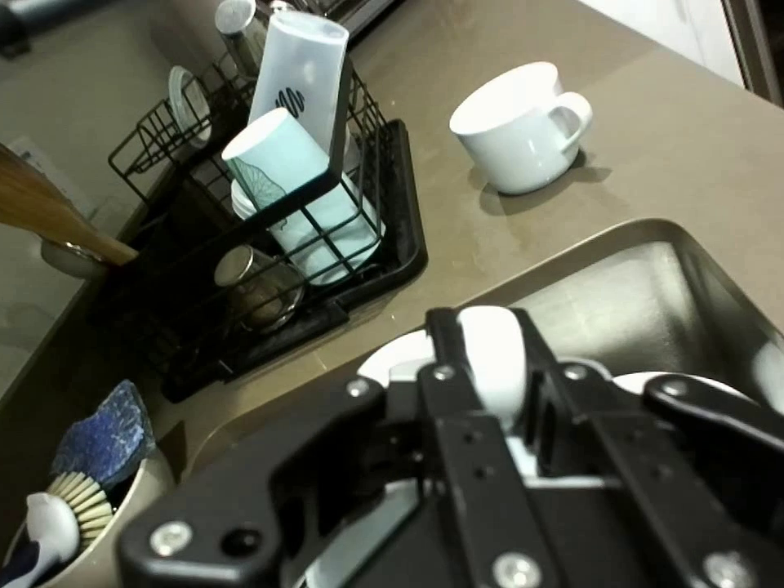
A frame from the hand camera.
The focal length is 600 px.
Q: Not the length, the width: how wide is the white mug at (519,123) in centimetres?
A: ~8.9 cm
